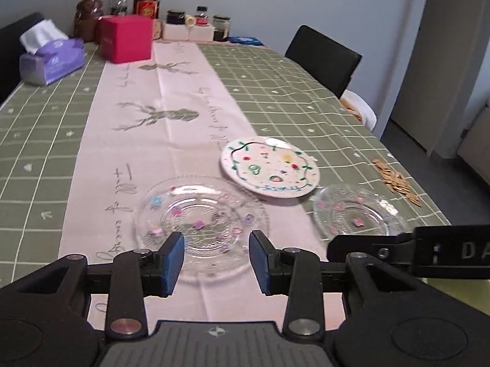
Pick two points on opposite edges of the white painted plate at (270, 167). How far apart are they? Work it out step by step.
Physical size ≈ 15.2 cm
Edge pixels: (221, 151), (318, 183)
Apparent size = √((318 - 221)² + (183 - 151)²) = 102 px
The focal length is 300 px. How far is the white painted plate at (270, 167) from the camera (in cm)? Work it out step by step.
Distance from the camera = focal length · physical size / apparent size = 300 · 15.2 / 102 = 44.7 cm
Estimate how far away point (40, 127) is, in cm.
47.5
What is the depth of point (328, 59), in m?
0.86
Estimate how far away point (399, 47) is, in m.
1.35
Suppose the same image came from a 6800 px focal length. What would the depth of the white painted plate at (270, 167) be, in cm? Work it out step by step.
Distance from the camera = focal length · physical size / apparent size = 6800 · 15.2 / 102 = 1013.3 cm
